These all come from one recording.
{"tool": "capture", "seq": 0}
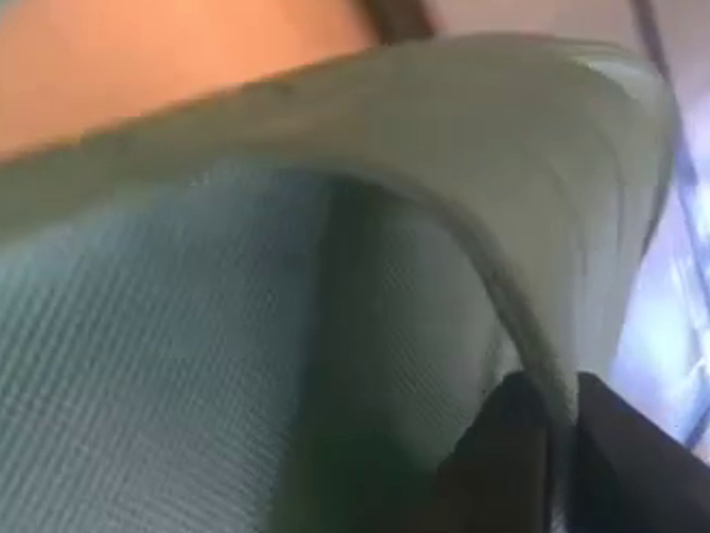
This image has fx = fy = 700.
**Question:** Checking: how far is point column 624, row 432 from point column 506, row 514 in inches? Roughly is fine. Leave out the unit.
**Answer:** 1

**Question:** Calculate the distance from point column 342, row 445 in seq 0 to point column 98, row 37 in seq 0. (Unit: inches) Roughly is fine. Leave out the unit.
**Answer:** 7

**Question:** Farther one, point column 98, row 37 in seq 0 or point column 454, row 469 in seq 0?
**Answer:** point column 98, row 37 in seq 0

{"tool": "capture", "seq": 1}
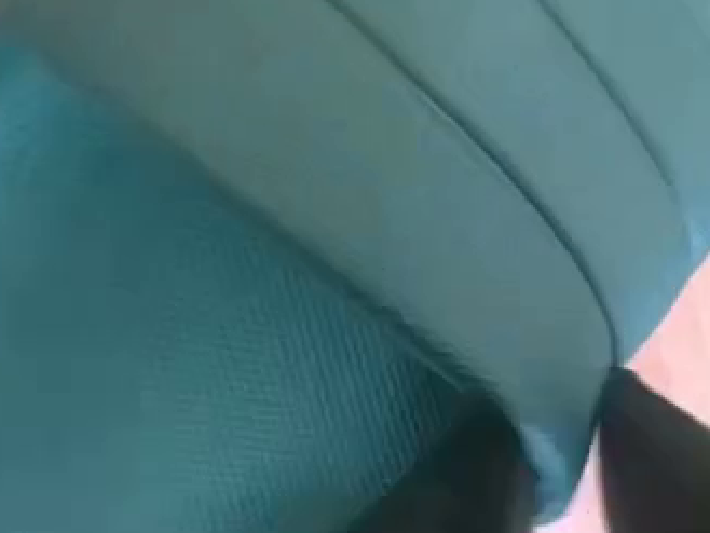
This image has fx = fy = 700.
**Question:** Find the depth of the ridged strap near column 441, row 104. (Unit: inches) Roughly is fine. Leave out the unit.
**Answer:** 4

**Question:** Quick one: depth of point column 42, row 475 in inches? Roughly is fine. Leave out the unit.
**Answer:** 5

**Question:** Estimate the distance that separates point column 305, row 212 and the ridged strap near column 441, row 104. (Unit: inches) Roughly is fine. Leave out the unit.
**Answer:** 1

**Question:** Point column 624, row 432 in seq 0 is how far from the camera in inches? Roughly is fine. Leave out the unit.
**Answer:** 3

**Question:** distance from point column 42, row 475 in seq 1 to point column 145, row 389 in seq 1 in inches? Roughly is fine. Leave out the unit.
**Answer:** 1

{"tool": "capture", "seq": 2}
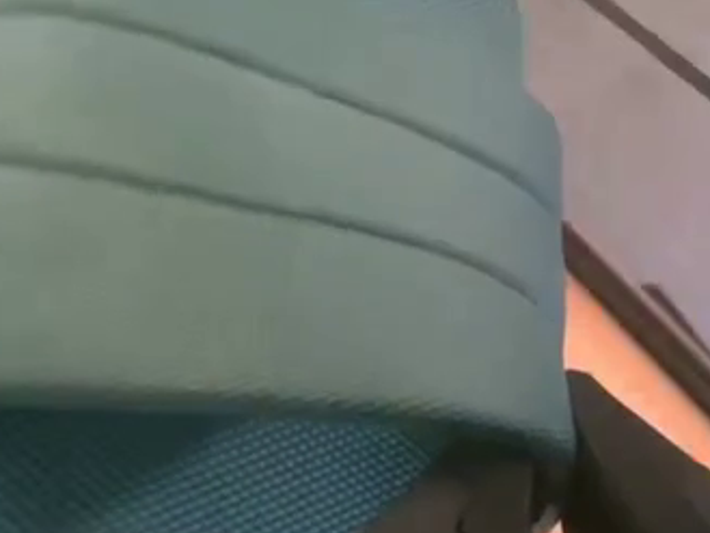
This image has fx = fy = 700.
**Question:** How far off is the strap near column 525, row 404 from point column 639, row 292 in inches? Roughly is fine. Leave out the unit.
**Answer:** 17

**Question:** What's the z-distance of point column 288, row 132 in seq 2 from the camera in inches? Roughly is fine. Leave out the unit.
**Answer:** 4

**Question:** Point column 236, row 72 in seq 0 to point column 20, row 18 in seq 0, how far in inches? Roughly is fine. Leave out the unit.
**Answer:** 3

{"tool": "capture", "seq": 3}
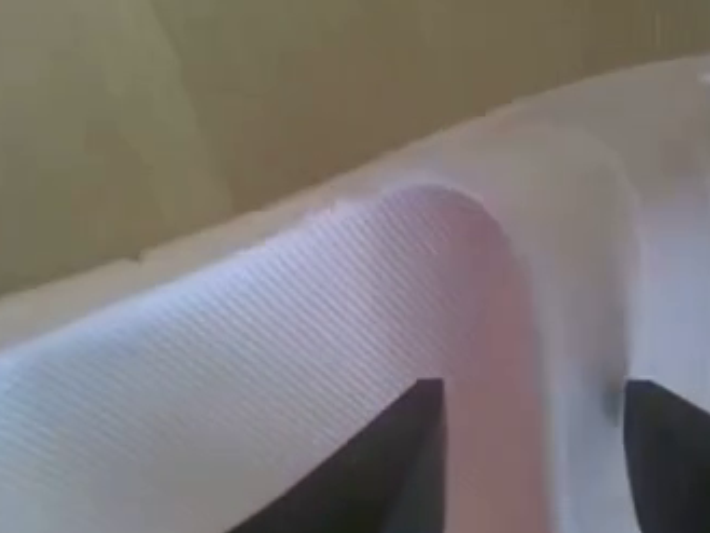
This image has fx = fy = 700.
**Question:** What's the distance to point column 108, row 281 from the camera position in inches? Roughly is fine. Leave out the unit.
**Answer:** 5

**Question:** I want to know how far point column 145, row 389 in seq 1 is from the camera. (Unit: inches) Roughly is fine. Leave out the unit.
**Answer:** 5

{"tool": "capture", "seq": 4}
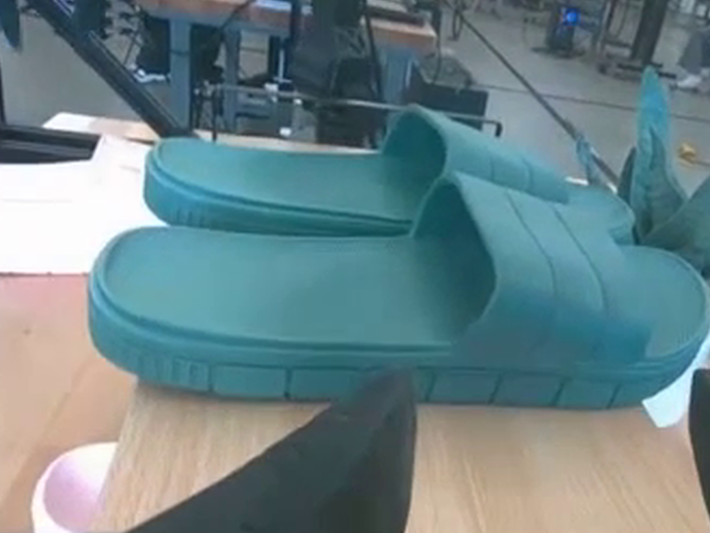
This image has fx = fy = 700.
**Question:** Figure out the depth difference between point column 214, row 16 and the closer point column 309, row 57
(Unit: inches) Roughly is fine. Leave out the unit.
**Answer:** 46

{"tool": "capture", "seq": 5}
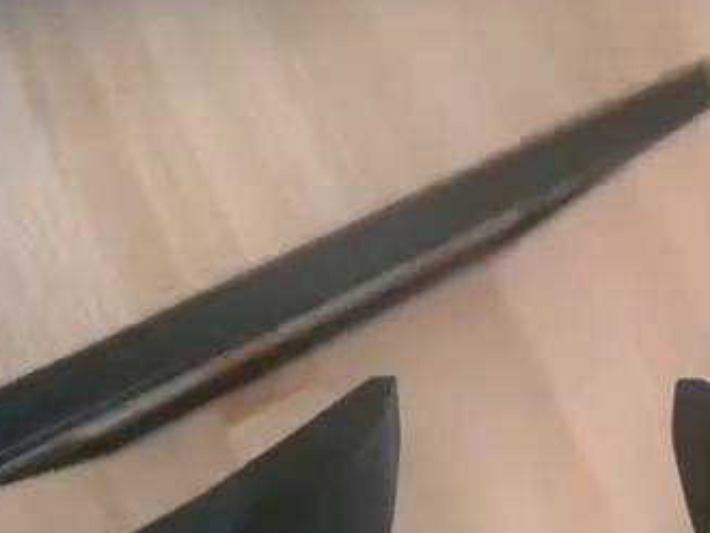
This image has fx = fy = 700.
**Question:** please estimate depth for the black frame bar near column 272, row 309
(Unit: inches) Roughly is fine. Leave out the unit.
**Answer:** 6

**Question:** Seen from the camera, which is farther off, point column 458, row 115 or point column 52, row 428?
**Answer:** point column 458, row 115

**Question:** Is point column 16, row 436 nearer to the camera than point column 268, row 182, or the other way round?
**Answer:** point column 16, row 436

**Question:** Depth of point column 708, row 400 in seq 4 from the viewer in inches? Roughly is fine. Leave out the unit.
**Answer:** 4

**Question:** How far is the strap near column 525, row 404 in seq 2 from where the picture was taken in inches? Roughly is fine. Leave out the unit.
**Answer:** 3

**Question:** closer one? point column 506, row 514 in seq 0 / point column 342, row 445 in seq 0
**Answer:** point column 506, row 514 in seq 0

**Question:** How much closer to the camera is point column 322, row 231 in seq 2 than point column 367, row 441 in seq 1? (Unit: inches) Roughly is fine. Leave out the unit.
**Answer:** 1

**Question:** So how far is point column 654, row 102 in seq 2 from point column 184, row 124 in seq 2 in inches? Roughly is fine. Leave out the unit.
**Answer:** 77

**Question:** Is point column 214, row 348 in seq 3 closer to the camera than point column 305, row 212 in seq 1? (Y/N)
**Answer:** N.

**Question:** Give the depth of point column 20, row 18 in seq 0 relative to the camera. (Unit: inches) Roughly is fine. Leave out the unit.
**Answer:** 9

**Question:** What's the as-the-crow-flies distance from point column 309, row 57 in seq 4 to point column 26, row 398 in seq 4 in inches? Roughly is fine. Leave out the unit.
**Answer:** 17

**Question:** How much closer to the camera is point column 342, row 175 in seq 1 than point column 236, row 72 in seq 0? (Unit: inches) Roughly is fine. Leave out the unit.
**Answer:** 7

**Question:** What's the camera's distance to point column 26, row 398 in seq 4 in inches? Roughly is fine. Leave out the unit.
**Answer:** 19

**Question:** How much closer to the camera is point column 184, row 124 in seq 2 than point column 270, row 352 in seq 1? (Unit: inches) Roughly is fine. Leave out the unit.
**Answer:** 1

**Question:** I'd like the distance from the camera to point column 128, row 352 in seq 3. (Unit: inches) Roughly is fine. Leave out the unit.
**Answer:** 5

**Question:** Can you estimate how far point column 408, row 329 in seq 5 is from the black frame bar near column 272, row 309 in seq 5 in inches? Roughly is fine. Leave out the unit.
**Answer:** 7

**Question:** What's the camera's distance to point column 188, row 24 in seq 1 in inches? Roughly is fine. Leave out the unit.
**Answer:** 4

